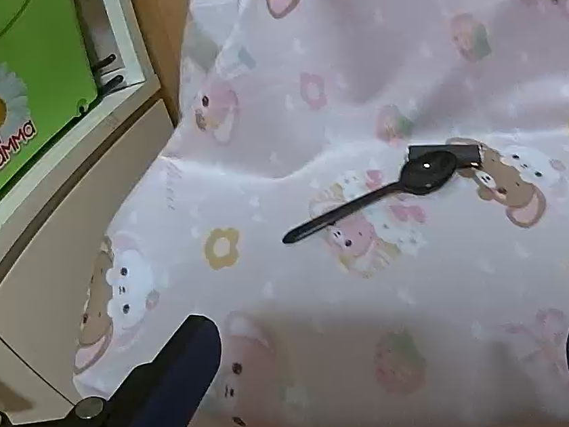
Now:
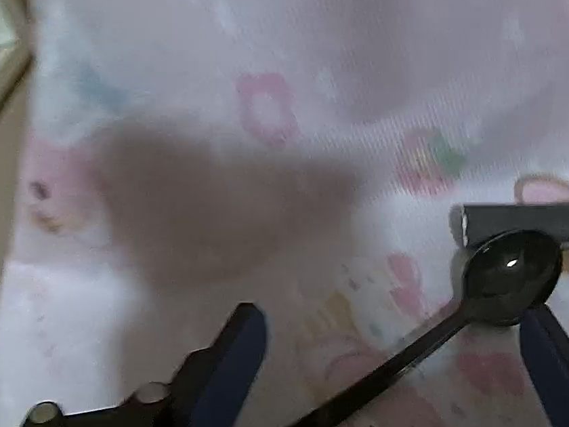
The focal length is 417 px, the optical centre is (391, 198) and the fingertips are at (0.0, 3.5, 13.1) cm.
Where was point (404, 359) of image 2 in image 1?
[359, 202]
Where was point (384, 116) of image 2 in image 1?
[370, 100]
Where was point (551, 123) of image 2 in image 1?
[458, 103]
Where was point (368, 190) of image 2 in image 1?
[360, 138]
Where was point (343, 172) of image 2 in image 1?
[348, 127]
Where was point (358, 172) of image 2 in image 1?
[356, 128]
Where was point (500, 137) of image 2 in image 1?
[430, 110]
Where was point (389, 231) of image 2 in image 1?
[370, 159]
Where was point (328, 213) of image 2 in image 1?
[338, 147]
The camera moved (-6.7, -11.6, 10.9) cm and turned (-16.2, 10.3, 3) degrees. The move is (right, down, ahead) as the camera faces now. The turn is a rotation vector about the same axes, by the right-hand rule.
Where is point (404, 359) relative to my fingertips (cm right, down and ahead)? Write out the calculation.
In image 1: (359, 202)
Lens distortion: small
With the camera's turn undone = (359, 202) rotated by (16.2, -10.3, -3) degrees = (275, 83)
Shift in y = 83 - 359 = -276 px
Pixels from centre = 83 - 198 = -115 px
Depth = (focal length * move down - pixels from centre * move ahead) / shift = (417 * (-11.6) - (-115) * 10.9) / (-276) = (-4837.2 - (-1253.5)) / (-276) = -3583.7 / (-276) = 13.0 cm
Right of the camera ≈ 0.4 cm
Down from the camera ≈ 5.3 cm
From the fingertips = (right, down, depth) - fingertips = (0.4, 5.3, 13.0) - (0.0, 3.5, 13.1) = (0.4, 1.8, -0.1) cm
Is that point where the fingertips would close? maybe
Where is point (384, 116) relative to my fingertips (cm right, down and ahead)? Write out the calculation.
In image 1: (370, 100)
Lens distortion: small
With the camera's turn undone = (370, 100) rotated by (16.2, -10.3, -3) degrees = (276, -39)
Shift in y = -39 - 116 = -155 px
Pixels from centre = -39 - 198 = -237 px
Depth = (focal length * move down - pixels from centre * move ahead) / shift = (417 * (-11.6) - (-237) * 10.9) / (-155) = (-4837.2 - (-2583.3)) / (-155) = -2253.9 / (-155) = 14.5 cm
Right of the camera = (x - centre x) * depth / focal length = (384 - 391) * 14.5 / 417 = -0.2 cm
Down from the camera = (y - centre y) * depth / focal length = (116 - 198) * 14.5 / 417 = -2.9 cm
From the fingertips = (right, down, depth) - fingertips = (-0.2, -2.9, 14.5) - (0.0, 3.5, 13.1) = (-0.2, -6.4, 1.4) cm
Is that point where the fingertips would close? no
